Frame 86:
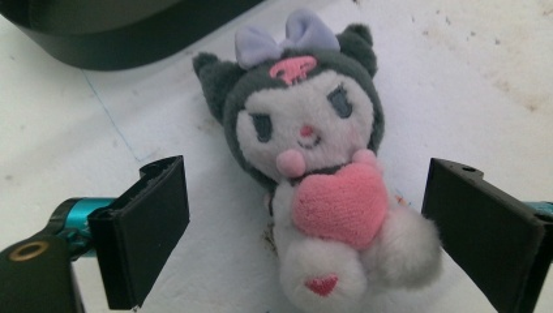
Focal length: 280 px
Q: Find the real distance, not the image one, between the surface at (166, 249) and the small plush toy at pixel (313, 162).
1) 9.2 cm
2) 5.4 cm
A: 2
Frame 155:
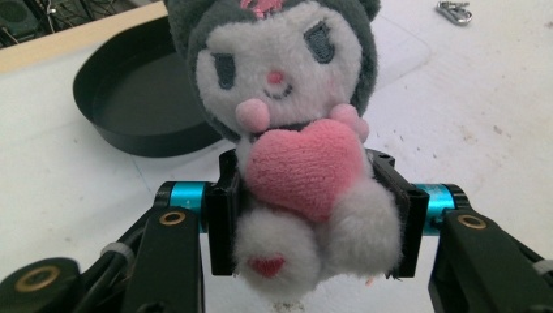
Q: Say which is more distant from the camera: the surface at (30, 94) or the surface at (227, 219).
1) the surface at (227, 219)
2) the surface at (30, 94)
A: 2
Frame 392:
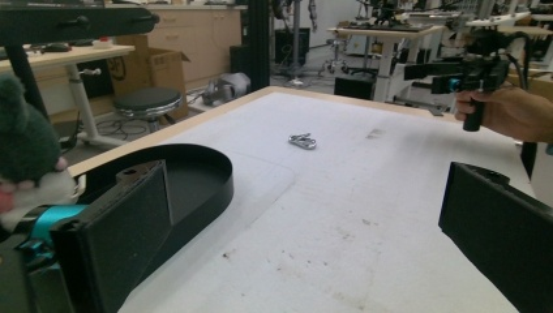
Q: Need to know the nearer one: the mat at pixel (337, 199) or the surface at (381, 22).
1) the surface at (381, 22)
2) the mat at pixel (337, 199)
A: 2
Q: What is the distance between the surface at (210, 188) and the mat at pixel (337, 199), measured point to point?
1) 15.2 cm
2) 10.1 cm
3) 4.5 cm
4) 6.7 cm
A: 1
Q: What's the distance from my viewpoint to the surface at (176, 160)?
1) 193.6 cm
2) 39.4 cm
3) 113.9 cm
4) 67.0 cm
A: 2
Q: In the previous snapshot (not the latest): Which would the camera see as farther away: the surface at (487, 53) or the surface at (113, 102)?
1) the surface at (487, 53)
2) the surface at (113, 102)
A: 1
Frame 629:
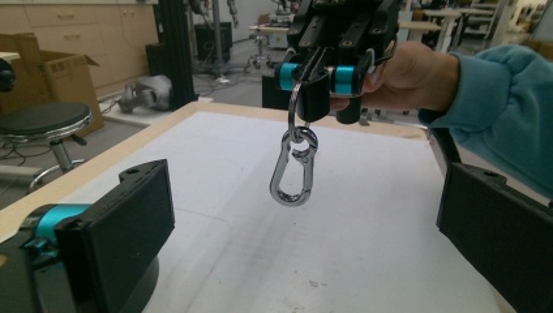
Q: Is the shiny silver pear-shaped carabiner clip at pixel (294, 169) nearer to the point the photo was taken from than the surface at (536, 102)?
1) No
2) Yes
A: 1
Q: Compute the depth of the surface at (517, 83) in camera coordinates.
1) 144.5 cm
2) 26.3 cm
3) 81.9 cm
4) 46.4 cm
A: 2
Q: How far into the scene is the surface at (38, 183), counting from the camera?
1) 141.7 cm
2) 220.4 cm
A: 1
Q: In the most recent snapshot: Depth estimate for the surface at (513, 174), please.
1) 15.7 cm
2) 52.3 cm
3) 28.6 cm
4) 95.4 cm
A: 3
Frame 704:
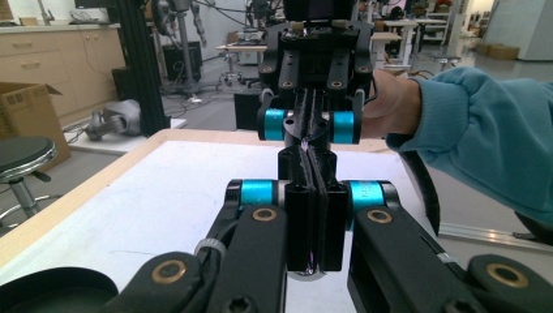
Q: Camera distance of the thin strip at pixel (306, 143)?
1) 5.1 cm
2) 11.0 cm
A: 2
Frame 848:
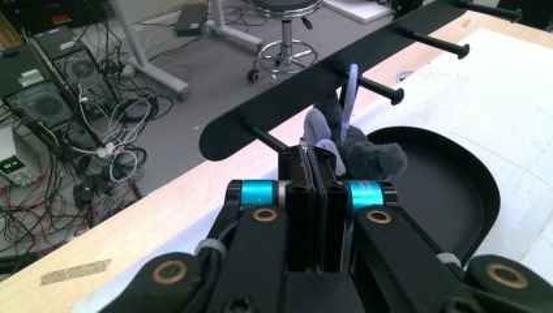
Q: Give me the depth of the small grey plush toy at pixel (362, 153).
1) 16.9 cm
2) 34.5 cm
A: 1
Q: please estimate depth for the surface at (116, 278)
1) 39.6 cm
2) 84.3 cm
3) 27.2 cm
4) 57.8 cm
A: 3
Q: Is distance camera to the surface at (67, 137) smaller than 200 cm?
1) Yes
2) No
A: 1
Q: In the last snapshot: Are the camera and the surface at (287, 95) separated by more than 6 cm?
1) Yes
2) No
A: 1
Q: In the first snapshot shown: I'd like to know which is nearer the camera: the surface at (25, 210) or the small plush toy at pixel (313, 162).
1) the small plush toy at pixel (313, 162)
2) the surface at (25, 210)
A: 1
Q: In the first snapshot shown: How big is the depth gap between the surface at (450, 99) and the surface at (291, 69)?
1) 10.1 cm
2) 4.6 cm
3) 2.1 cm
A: 2
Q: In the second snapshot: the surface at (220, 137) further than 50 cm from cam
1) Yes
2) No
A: 2
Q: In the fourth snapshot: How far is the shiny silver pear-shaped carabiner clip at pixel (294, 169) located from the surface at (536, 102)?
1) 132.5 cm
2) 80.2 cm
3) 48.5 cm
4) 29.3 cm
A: 4
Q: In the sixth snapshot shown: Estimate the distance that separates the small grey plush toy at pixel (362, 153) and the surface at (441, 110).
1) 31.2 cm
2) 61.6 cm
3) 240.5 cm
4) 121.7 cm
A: 1
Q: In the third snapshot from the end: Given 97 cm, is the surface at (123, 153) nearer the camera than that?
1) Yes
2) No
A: 1
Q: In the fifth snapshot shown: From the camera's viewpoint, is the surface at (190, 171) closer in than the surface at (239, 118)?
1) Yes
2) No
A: 1
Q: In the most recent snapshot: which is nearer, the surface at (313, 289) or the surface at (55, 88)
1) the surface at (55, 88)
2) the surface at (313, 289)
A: 2
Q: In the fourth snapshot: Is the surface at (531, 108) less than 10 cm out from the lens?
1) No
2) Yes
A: 1
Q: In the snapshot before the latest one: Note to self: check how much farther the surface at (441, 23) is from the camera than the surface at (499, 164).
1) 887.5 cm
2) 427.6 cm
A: 2
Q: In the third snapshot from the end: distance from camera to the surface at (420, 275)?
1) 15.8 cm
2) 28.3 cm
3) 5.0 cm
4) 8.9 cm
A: 2
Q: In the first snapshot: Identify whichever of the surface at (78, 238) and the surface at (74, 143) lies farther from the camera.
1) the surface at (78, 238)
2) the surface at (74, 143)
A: 2
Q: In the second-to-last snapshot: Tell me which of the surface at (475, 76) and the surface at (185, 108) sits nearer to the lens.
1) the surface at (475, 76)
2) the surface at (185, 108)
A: 1
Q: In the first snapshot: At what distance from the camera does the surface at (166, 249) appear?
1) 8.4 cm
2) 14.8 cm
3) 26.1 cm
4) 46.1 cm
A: 1
